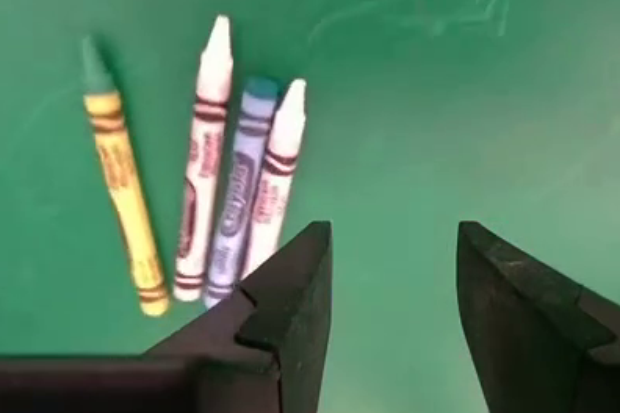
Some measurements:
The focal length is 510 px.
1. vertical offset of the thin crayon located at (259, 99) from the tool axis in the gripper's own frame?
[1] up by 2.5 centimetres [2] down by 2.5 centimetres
1
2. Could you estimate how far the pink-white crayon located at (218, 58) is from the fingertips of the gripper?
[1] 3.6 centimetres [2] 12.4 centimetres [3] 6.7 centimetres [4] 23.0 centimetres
3
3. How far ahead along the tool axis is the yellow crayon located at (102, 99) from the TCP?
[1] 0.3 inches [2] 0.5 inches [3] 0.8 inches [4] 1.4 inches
4
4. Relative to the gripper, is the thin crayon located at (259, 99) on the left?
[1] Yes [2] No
1
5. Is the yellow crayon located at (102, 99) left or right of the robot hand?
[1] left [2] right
1
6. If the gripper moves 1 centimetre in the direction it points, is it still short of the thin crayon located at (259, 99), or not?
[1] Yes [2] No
1
